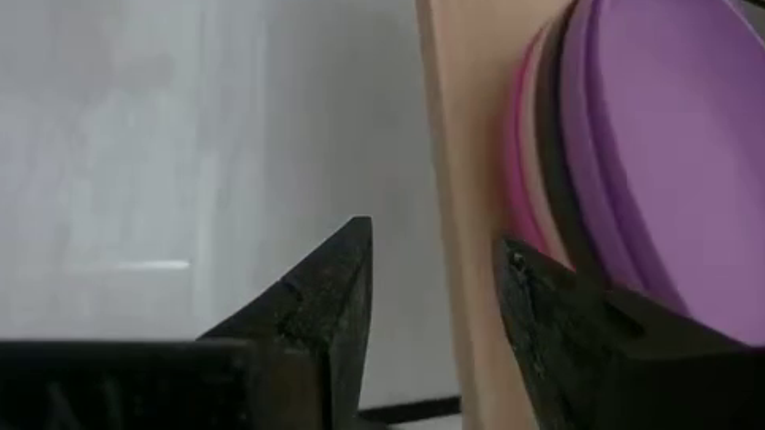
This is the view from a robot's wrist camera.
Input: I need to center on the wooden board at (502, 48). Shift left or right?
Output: right
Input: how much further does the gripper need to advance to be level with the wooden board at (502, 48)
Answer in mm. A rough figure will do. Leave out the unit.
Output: 162
